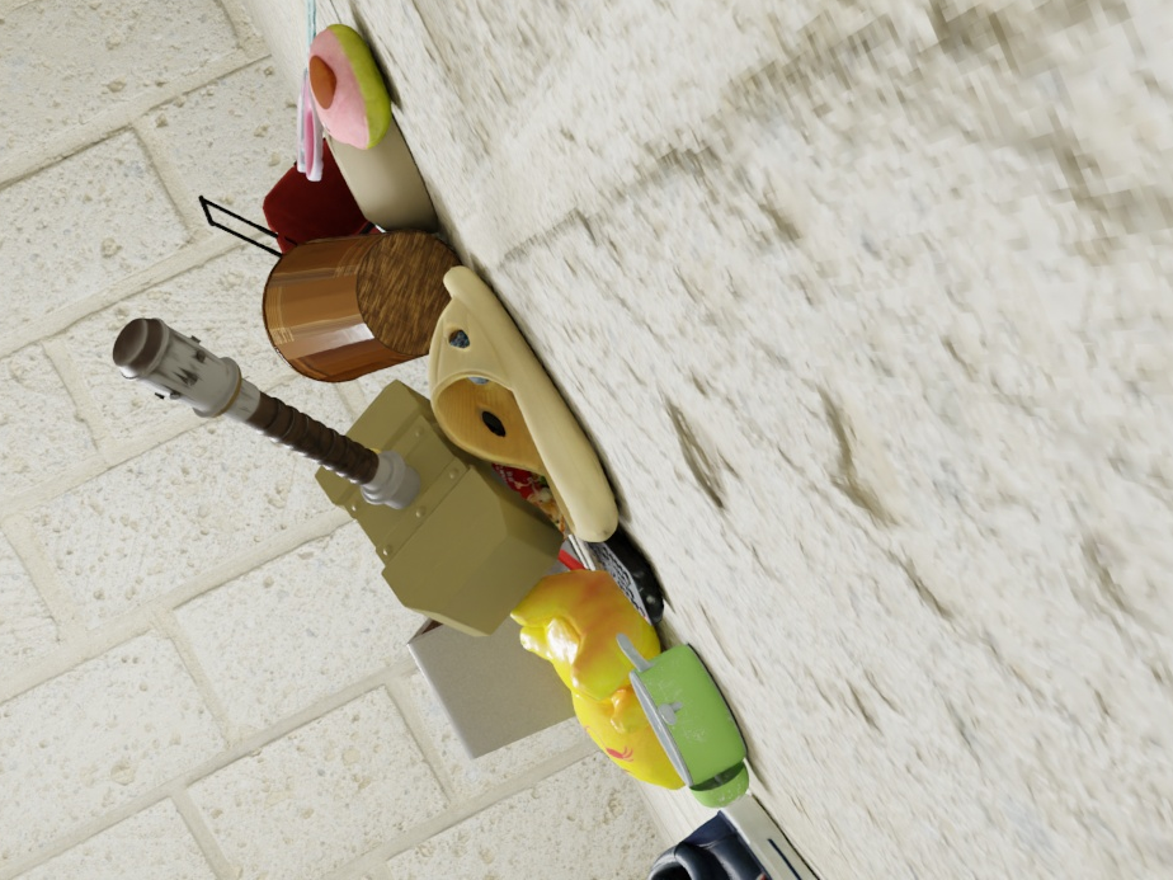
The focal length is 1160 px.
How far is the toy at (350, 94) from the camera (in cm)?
85.6
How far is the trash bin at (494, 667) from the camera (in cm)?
109.2
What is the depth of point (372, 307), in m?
0.92
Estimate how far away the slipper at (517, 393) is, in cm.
80.4
